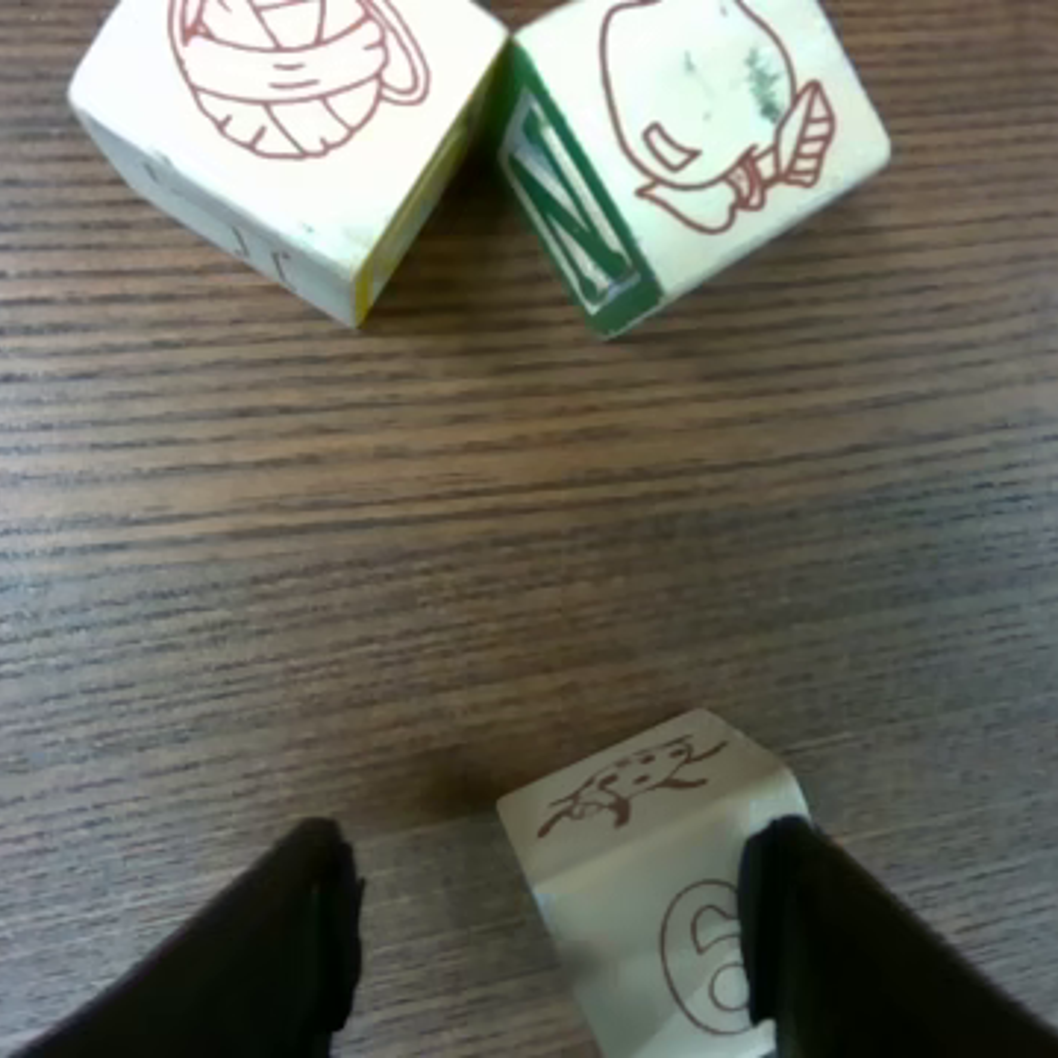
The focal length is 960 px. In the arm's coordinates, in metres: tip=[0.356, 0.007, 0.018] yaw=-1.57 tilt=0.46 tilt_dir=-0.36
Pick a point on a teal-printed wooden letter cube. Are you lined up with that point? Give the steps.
Teal-printed wooden letter cube: pixel (689, 121)
Spot straight below the gripper: (553, 869)
Gap right in the picture ≈ 0.013 m
Gap up in the picture ≈ 0.074 m
Picture right, in the arm's axes = (cos(yaw), sin(yaw)) = (cos(-1.57), sin(-1.57)) = (0.001, -1.000)
Picture up, in the arm's axes = (-sin(yaw), cos(yaw)) = (1.000, 0.001)
Move = gap right × picture right + gap up × picture up = 0.013 × (0.001, -1.000) + 0.074 × (1.000, 0.001) = (0.074, -0.013) m
Target = tip + move = (0.356, 0.007) + (0.074, -0.013) = (0.430, -0.006) m
Distance to move = √(0.074² + (-0.013)²) = 0.075 m
Lined up (within 0.02 m)? 0.075 ≥ 0.02, so no
